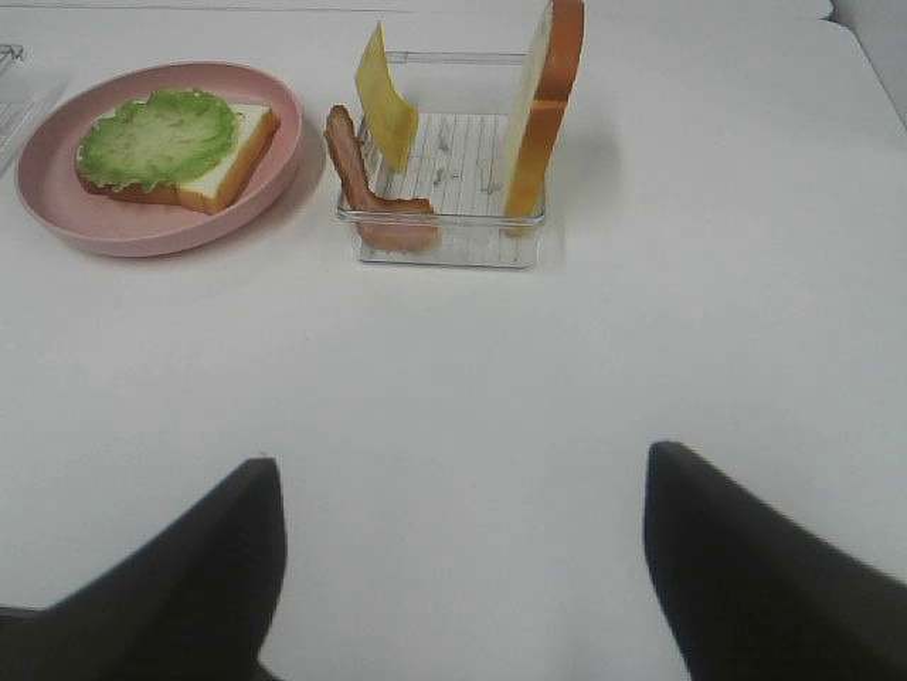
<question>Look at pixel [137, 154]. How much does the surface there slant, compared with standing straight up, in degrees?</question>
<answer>87 degrees</answer>
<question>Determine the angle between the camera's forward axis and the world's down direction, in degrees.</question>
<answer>37 degrees</answer>
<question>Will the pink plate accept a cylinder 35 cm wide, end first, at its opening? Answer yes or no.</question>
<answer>no</answer>
